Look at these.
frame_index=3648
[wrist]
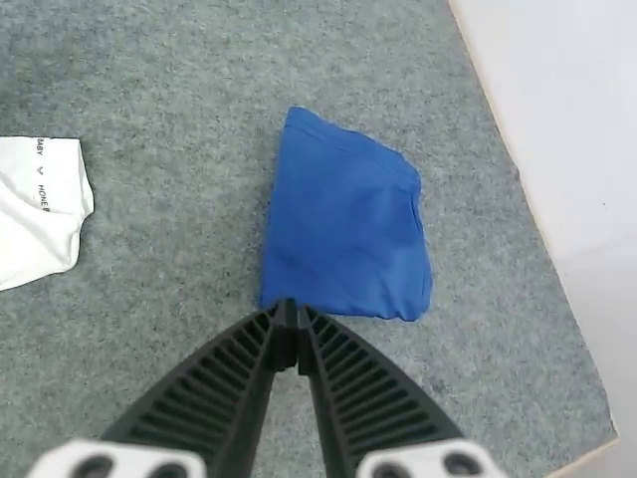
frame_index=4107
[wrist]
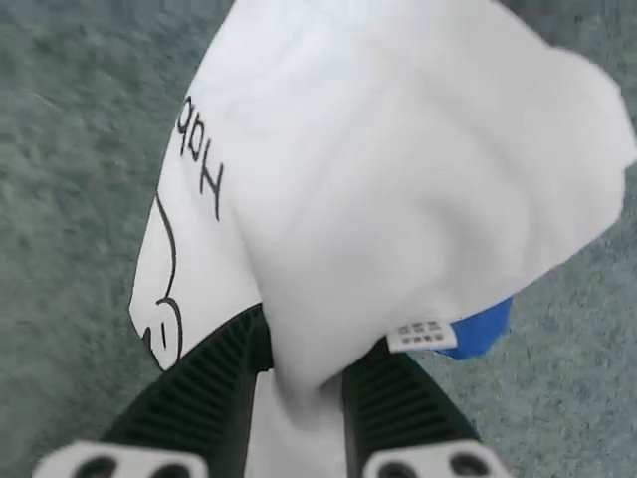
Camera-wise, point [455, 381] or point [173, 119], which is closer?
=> point [173, 119]
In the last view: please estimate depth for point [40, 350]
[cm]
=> 23.8 cm
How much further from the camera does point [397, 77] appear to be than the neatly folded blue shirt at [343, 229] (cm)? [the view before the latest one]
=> 11.2 cm
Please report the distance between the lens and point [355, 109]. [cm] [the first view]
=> 45.3 cm
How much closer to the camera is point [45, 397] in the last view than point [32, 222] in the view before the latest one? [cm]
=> 5.5 cm
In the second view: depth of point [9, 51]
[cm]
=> 20.9 cm
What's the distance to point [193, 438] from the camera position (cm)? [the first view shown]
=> 8.1 cm
